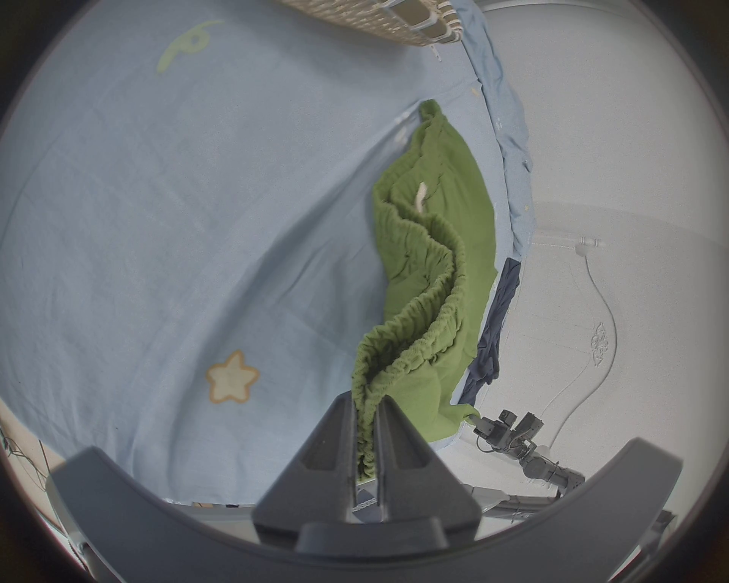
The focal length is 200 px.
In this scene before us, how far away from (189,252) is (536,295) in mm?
1368

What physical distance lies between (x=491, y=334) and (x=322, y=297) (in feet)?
2.077

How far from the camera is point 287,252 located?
11.3 centimetres

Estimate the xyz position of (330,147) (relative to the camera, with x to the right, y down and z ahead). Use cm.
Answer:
(-2.3, -9.7, 11.3)

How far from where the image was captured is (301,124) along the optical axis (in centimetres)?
9.8

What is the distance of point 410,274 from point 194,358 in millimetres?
153

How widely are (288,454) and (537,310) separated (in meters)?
1.264

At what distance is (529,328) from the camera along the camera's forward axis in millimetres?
854

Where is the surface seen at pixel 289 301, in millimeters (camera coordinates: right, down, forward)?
(-48, 6, 122)

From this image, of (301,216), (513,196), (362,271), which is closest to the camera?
(301,216)

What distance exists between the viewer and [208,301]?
8.5 cm

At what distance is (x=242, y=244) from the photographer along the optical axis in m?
0.092

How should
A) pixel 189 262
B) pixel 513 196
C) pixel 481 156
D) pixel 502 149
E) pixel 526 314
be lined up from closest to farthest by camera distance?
1. pixel 189 262
2. pixel 481 156
3. pixel 502 149
4. pixel 513 196
5. pixel 526 314

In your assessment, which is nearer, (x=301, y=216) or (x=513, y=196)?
(x=301, y=216)

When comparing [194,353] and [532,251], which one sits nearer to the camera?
[194,353]

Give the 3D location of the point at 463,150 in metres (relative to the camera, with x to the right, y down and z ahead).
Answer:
(0.120, -0.173, 0.191)

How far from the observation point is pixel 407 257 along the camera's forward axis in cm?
14.2

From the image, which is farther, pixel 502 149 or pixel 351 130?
pixel 502 149

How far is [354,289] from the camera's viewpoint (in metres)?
0.159

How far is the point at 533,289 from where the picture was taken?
94.0cm

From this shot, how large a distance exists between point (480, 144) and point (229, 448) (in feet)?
1.931

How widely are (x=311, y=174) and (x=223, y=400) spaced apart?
0.505 feet

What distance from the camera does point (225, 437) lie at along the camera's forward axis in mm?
100
